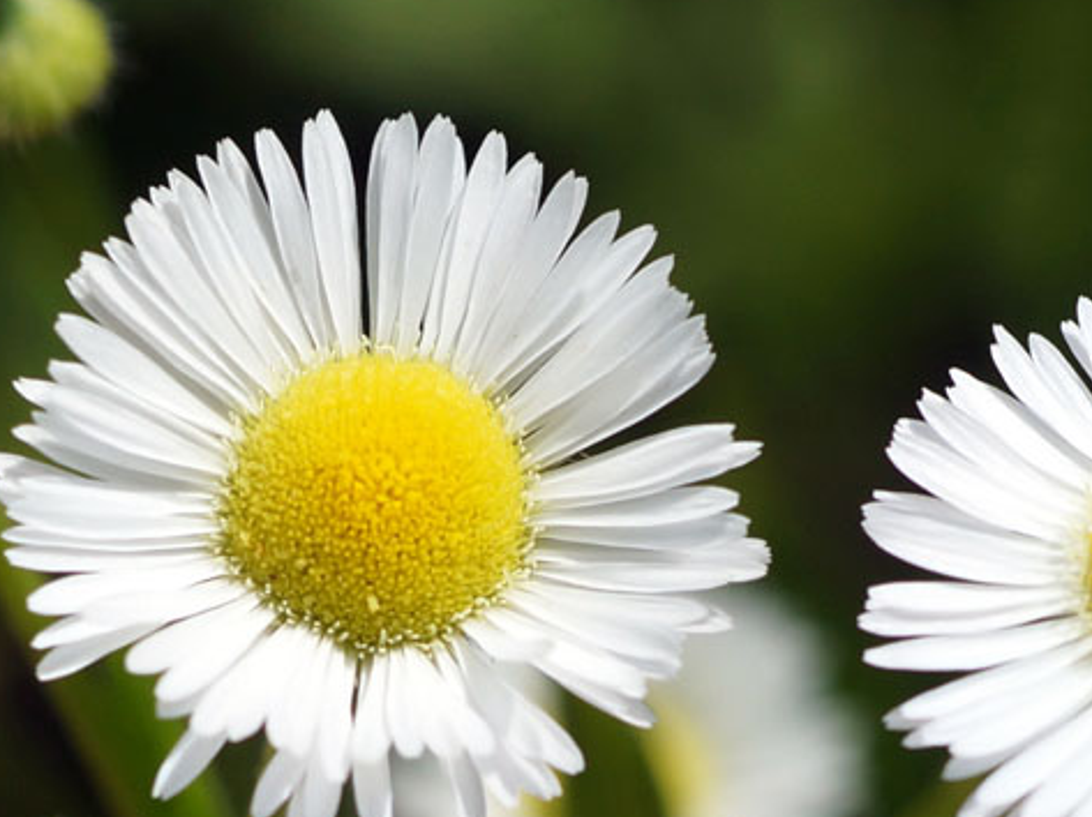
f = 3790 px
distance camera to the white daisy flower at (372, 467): 8.8 cm
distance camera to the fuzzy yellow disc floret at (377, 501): 8.8 cm
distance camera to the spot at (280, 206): 8.7 cm
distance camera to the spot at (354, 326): 8.9 cm
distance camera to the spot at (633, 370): 8.6 cm
